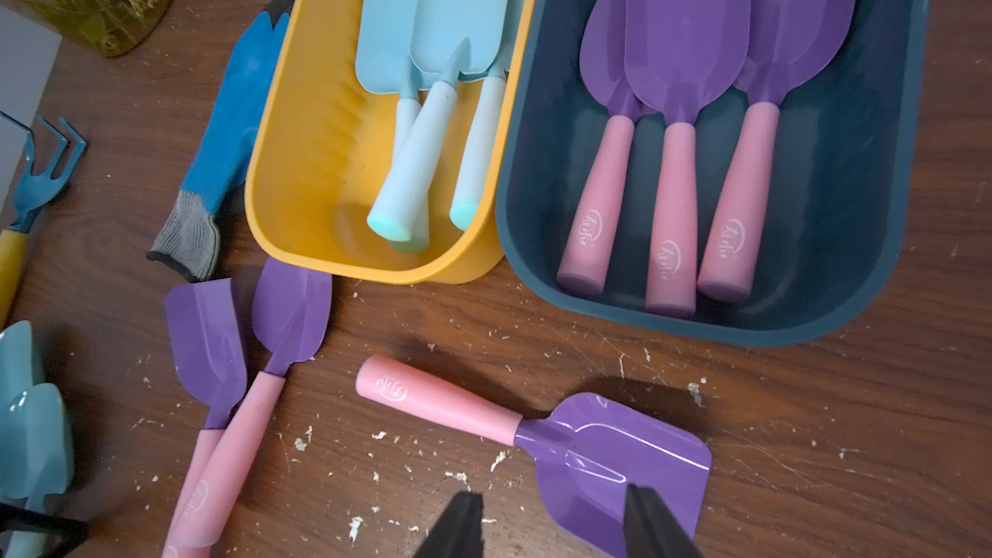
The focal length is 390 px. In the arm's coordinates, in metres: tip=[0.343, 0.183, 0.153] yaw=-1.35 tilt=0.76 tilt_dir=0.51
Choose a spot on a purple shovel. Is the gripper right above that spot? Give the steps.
Purple shovel: pixel (623, 460)
Going straight down, the gripper lands at: (600, 454)
Error right in the image ~ 0.012 m
Error up in the image ~ -0.002 m
Image right, in the arm's axes = (cos(yaw), sin(yaw)) = (cos(-1.35), sin(-1.35)) = (0.219, -0.976)
Image up, in the arm's axes = (-sin(yaw), cos(yaw)) = (0.976, 0.219)
Move = error right * image right + error up * image up = 0.012 * (0.219, -0.976) + (-0.002) * (0.976, 0.219) = (0.001, -0.012) m
Target = tip + move = (0.343, 0.183) + (0.001, -0.012) = (0.344, 0.171) m
Distance to move = sqrt(0.001**2 + (-0.012)**2) = 0.012 m
Lined up (within 0.02 m)? 0.012 < 0.02, so yes
